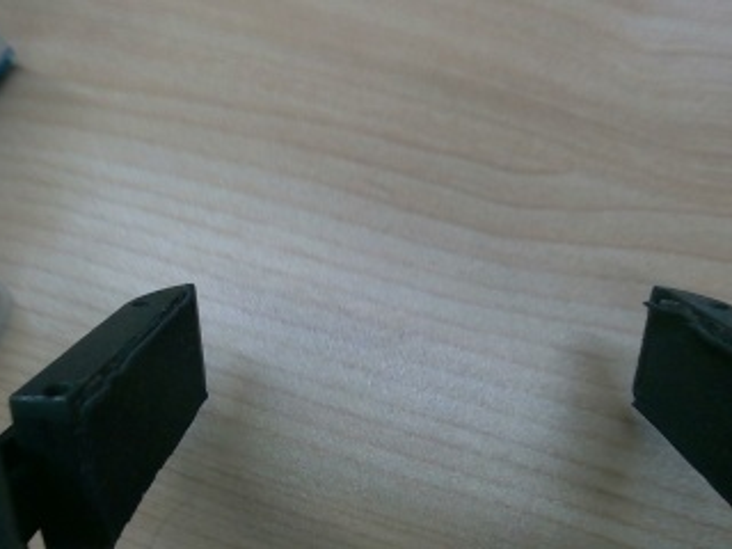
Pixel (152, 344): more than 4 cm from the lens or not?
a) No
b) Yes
b

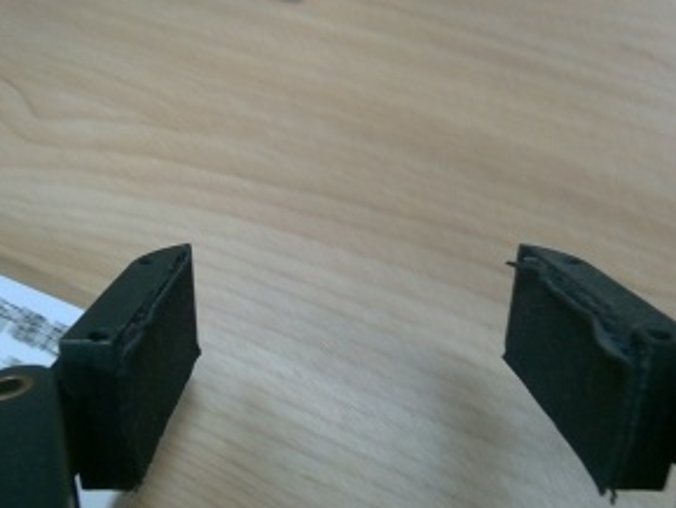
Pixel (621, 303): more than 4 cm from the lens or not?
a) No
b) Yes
b

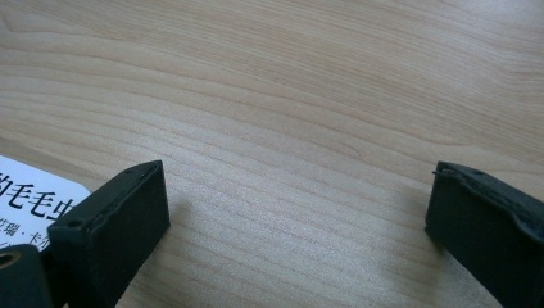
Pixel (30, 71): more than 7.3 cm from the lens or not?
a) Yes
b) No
a

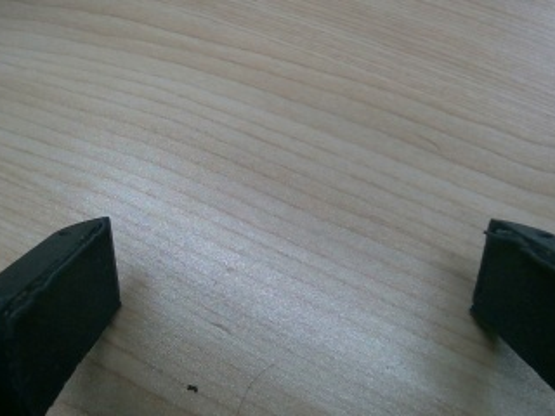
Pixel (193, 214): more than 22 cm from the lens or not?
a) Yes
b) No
b

